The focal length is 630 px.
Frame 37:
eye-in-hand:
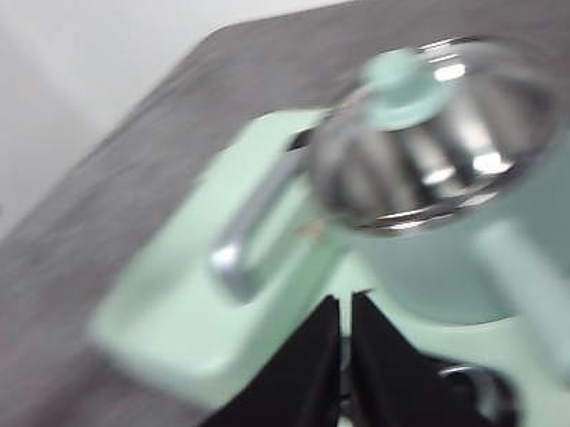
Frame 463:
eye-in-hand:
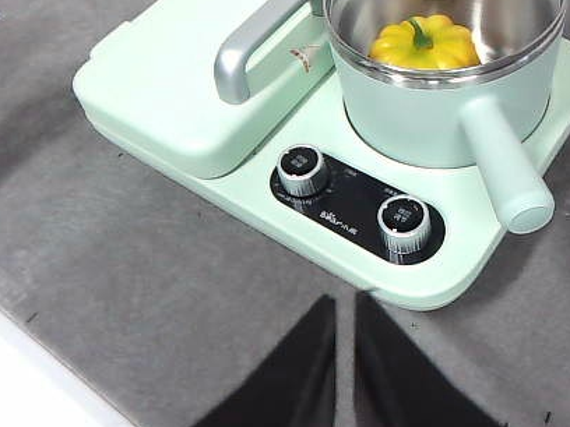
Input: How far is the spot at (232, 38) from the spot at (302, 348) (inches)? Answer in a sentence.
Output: It's about 14.8 inches.
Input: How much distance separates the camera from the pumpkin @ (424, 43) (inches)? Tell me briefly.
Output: Approximately 16.6 inches.
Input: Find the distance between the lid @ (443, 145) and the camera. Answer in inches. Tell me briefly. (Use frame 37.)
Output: Estimated at 13.3 inches.
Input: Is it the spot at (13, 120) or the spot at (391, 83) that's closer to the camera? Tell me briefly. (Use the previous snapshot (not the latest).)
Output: Going with the spot at (391, 83).
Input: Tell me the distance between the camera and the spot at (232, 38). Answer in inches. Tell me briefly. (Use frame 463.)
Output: Estimated at 17.4 inches.
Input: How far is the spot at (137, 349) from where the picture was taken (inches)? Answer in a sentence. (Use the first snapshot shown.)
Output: The spot at (137, 349) sits about 17.5 inches away.
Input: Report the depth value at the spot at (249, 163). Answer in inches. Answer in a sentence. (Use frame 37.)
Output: Its depth is about 21.1 inches.
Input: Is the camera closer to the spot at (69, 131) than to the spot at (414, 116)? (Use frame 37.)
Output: No.
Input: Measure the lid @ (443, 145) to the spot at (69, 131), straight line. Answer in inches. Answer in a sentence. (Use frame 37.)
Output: That's roughly 48.3 inches.
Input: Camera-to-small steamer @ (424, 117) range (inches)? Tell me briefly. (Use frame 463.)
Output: Close to 15.1 inches.
